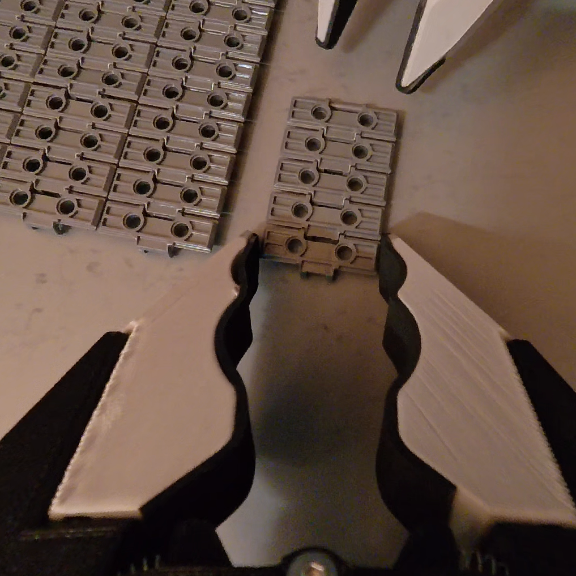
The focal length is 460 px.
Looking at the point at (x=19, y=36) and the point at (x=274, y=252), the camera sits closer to the point at (x=274, y=252).
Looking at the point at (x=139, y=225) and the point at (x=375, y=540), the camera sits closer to the point at (x=375, y=540).
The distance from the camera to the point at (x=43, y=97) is 6.5in.
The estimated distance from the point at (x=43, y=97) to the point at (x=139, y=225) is 2.3in.
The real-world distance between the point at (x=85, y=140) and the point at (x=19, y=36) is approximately 2.1in.
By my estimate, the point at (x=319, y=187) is 6.2in from the camera.
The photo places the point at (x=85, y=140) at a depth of 6.4in.
